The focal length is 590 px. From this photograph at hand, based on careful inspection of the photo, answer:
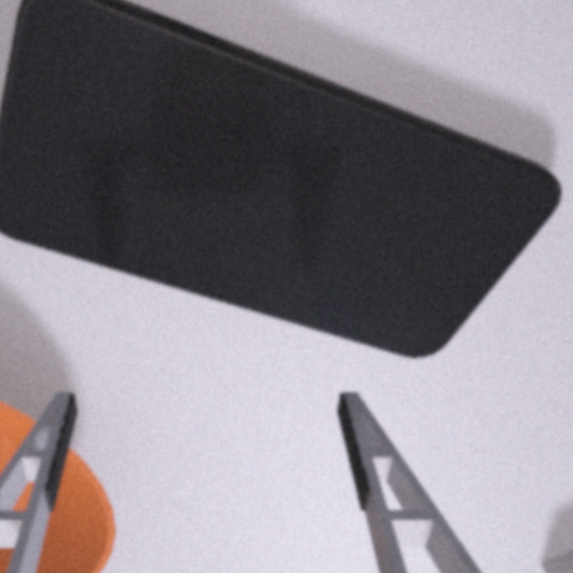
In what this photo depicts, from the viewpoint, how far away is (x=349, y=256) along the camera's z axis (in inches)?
6.72

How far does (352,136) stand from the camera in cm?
14.9

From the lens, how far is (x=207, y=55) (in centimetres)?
13.2

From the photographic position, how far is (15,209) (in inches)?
5.89

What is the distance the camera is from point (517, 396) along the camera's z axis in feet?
0.739

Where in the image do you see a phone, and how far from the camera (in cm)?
[249, 176], 15.2 cm

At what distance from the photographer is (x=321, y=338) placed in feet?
0.655

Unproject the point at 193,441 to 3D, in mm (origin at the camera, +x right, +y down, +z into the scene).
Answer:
(-36, 59, 225)

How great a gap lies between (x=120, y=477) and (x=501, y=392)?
0.149 metres

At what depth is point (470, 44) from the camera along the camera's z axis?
147 mm

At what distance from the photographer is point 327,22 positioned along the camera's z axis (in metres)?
0.139

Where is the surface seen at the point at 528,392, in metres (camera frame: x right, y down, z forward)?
(0.085, 0.037, 0.225)
